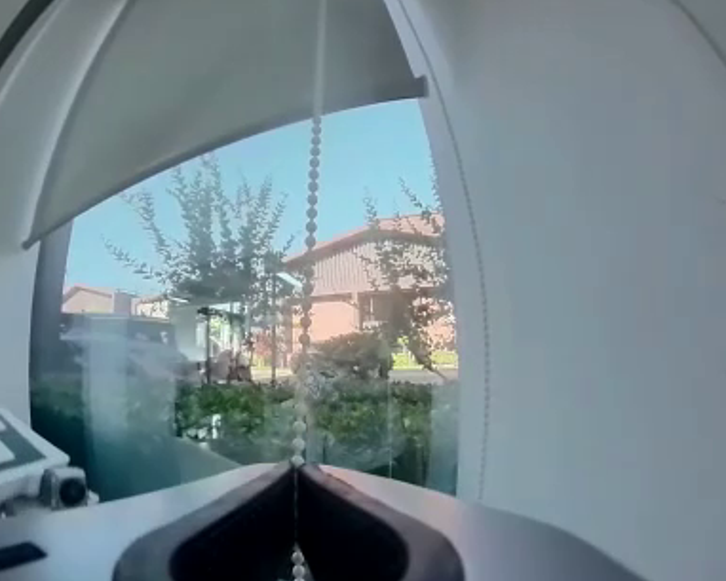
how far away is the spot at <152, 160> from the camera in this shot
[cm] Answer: Approximately 32.6 centimetres
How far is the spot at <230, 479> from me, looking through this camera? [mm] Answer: Approximately 74 millimetres
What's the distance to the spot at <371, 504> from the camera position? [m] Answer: Approximately 0.069 metres
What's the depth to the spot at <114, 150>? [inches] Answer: Approximately 13.5 inches
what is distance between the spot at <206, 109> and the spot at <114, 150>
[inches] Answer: Approximately 7.6 inches
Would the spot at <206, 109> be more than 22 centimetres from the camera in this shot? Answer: Yes
